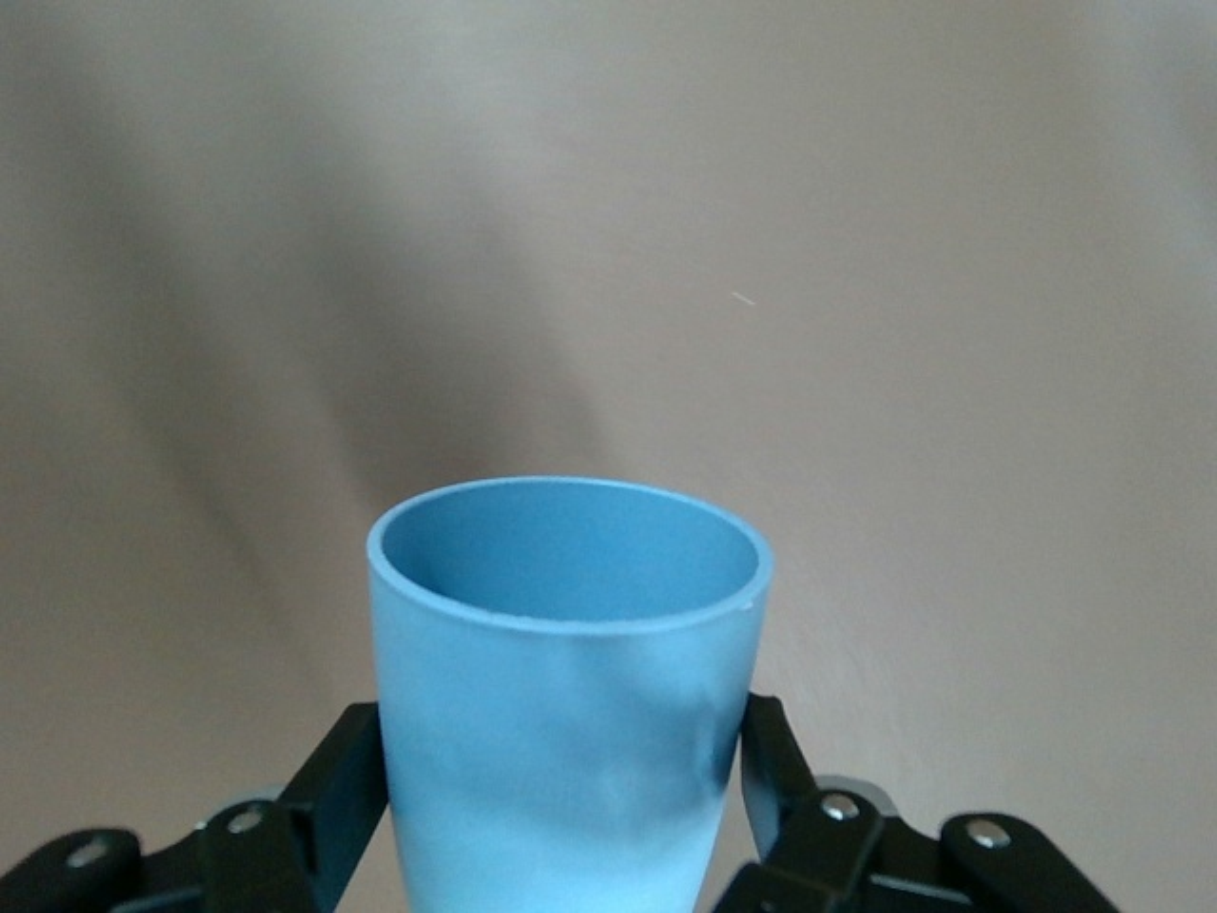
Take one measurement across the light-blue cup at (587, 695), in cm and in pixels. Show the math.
Physical span ≈ 6.8 cm
Edge pixels: (379, 695), (746, 695)
Span in pixels = 746 − 379 = 367 px
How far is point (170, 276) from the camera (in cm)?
32.2
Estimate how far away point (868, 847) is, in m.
0.101
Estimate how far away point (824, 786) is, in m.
0.119
